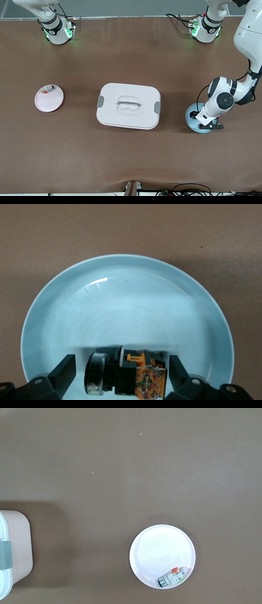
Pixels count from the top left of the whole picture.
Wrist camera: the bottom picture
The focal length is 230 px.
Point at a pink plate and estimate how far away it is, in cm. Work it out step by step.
Position in the image: (158, 549)
Edges: (129, 556), (195, 556)
Apparent size = 195 − 129 = 66 px
True size ≈ 18.6 cm
Distance = focal length × true size / apparent size = 230 × 18.6 / 66 = 64.8 cm
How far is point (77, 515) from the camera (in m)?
0.649
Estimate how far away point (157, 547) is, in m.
0.648
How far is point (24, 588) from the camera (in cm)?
68.8
